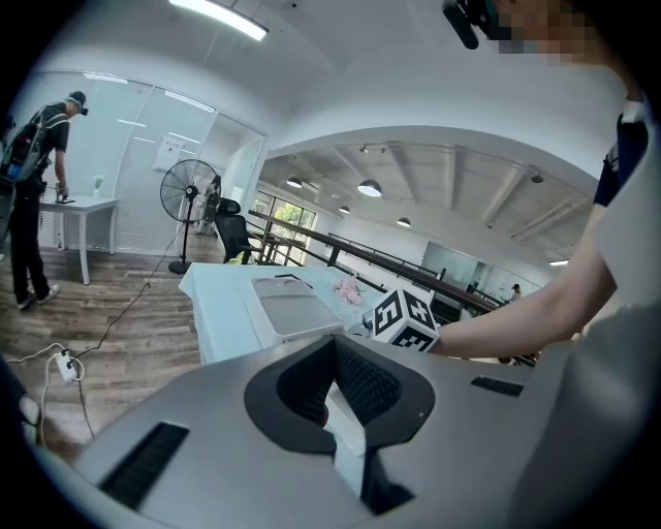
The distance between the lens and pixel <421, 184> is four hundred forty-two centimetres.
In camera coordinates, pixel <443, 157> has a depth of two hundred eighty-six centimetres.
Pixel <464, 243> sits four hundred seventy centimetres from the camera.
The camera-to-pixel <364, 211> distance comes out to six hundred sixty-seven centimetres.
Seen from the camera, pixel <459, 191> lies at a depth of three hundred ninety-one centimetres.
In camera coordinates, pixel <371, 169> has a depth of four hundred seventy-three centimetres.
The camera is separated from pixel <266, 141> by two hundred thirty centimetres.
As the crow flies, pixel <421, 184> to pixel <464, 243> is two hundred sixty-nine centimetres.
